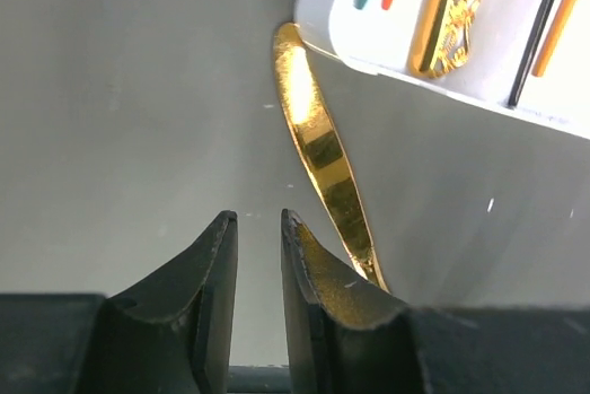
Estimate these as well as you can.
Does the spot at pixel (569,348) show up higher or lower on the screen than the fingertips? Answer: In the picture, the spot at pixel (569,348) appears lower than the fingertips.
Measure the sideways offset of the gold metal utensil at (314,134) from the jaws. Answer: Something like 2.5 centimetres right.
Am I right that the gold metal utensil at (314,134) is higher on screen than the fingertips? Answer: Yes.
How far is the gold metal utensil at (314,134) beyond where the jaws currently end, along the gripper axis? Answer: Around 5.6 centimetres to go.
